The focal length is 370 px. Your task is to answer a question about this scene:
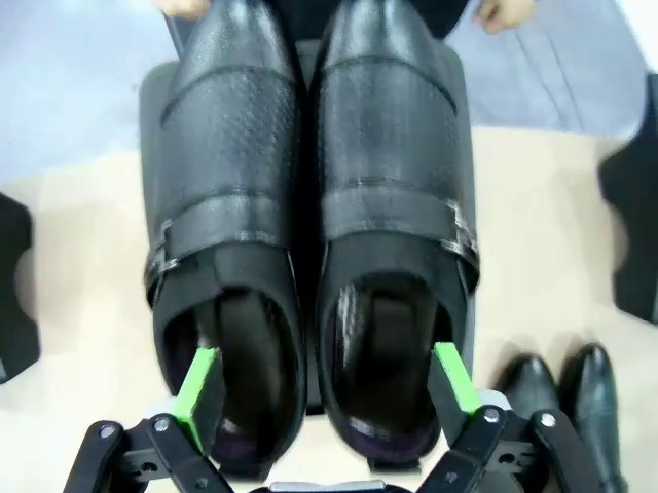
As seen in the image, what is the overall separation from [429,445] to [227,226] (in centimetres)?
14.7

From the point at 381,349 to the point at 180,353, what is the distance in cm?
9.0

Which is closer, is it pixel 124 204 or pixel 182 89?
pixel 182 89

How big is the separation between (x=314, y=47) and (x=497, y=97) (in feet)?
3.855

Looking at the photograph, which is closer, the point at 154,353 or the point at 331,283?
the point at 331,283

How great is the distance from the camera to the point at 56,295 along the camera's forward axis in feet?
1.003

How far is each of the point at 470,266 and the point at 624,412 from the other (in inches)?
14.29

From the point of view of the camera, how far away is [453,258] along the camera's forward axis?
14.7 centimetres

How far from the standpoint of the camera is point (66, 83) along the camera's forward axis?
3.725 ft

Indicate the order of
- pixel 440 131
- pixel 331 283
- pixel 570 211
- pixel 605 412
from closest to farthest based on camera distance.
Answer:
pixel 331 283
pixel 440 131
pixel 605 412
pixel 570 211

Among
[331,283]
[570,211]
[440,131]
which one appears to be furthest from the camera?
[570,211]

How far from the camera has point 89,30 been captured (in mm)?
1164

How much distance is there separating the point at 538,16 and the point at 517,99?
1.681ft

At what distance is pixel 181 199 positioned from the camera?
155 millimetres

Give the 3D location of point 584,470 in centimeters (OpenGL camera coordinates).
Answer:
(6.5, -5.6, -6.7)

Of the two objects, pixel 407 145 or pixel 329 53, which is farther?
pixel 329 53

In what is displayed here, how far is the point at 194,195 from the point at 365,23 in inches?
4.84

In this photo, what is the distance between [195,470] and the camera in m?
0.078

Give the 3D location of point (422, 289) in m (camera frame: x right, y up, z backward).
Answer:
(0.036, -0.014, -0.140)

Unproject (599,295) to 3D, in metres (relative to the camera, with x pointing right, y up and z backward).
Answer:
(0.282, -0.045, -0.314)

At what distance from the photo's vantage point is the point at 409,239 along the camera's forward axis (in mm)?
142

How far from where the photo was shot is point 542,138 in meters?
0.332

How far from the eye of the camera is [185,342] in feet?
0.506
